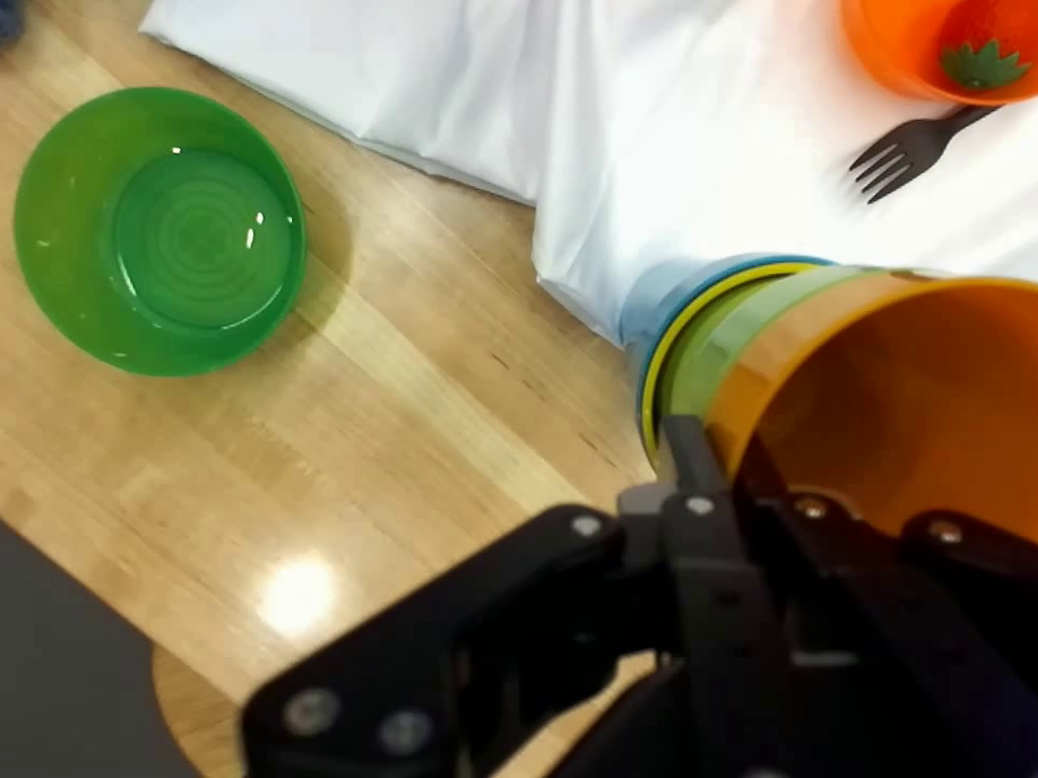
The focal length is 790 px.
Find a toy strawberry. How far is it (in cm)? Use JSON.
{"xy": [995, 30], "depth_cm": 34.0}
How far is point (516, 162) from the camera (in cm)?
35.8
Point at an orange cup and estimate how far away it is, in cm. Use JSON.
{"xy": [928, 392], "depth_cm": 21.0}
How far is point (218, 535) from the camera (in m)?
0.40
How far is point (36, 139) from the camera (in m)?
0.37
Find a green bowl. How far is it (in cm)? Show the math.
Pixel: (159, 219)
Edge pixels: (61, 331), (259, 133)
Size in pixels = sqrt((259 - 61)^2 + (331 - 133)^2) = 280 px
Real size: about 12.0 cm
Distance = focal length * real size / size in pixels = 790 * 12.0 / 280 = 33.9 cm
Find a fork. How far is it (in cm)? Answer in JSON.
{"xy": [913, 144], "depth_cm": 37.7}
